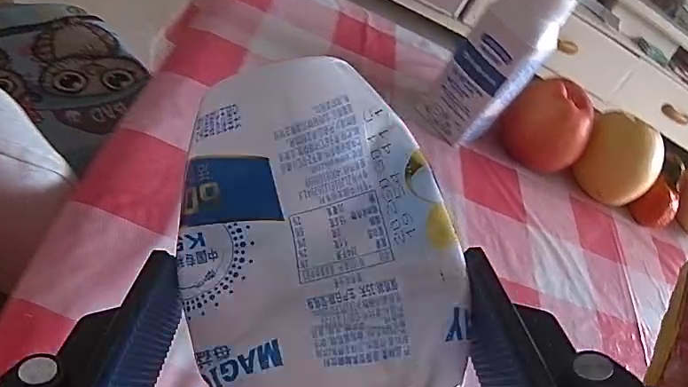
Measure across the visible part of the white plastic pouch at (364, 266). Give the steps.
True span ≈ 5.8 cm
Opposite edges: (183, 297), (463, 250)
Apparent span = √((463 − 183)² + (297 − 250)²) = 284 px
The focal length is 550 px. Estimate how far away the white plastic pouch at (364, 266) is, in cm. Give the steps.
Distance from the camera = focal length × true span ÷ apparent span = 550 × 5.8 ÷ 284 = 11.2 cm
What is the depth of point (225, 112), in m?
0.121
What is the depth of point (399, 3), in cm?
143.8
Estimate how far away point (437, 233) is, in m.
0.109
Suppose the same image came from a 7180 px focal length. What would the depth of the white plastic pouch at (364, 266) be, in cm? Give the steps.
Distance from the camera = focal length × true span ÷ apparent span = 7180 × 5.8 ÷ 284 = 146.6 cm
